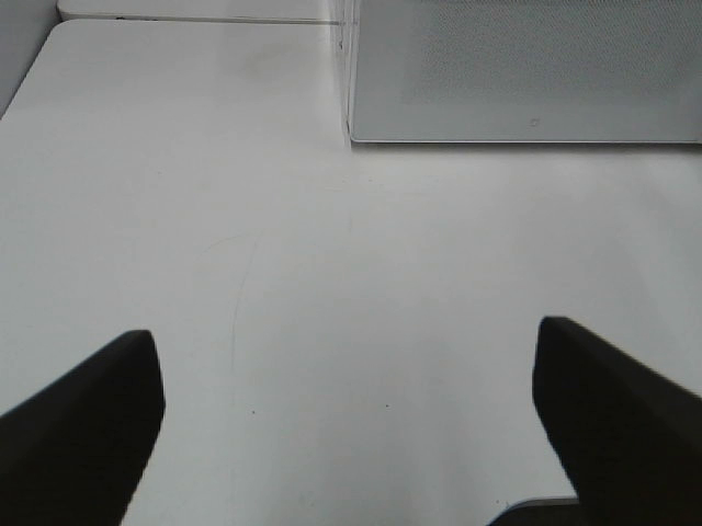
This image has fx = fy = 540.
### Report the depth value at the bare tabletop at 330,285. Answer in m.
0.431 meters or so.

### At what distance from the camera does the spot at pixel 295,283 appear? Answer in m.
0.431 meters from the camera.

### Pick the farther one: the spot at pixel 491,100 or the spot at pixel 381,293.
The spot at pixel 491,100 is deeper.

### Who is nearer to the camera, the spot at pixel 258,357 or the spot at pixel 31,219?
The spot at pixel 258,357 sits closer.

